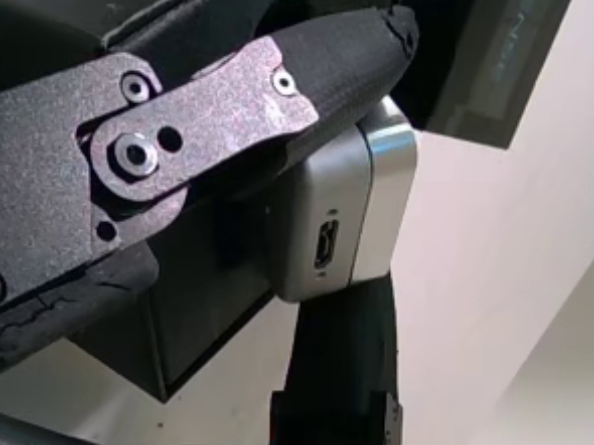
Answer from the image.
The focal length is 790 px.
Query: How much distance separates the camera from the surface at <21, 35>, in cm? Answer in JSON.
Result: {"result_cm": 11.8}
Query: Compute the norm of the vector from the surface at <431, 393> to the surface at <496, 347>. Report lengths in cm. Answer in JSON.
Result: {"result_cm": 13.2}
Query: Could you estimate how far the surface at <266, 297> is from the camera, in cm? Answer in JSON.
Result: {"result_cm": 18.1}
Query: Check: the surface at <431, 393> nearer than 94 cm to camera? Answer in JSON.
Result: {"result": true}
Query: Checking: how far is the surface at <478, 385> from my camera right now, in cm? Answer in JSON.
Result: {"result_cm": 66.2}
